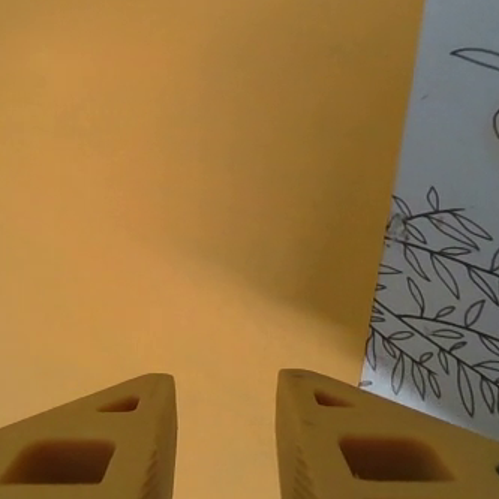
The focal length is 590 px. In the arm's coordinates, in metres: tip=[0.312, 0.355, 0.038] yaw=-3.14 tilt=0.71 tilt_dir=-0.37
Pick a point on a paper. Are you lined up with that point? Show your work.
Paper: pixel (74, 126)
Going straight down, the gripper lands at: (297, 349)
Gap right in the picture ≈ -0.059 m
Gap up in the picture ≈ 0.038 m
Picture right, in the arm's axes = (cos(yaw), sin(yaw)) = (cos(-3.14), sin(-3.14)) = (-1.000, -0.002)
Picture up, in the arm's axes = (-sin(yaw), cos(yaw)) = (0.002, -1.000)
Move = gap right × picture right + gap up × picture up = -0.059 × (-1.000, -0.002) + 0.038 × (0.002, -1.000) = (0.059, -0.038) m
Goal = tip + move = (0.312, 0.355) + (0.059, -0.038) = (0.371, 0.317) m
Distance to move = √(0.059² + (-0.038)²) = 0.070 m
Lined up (within 0.02 m)? 0.070 ≥ 0.02, so no
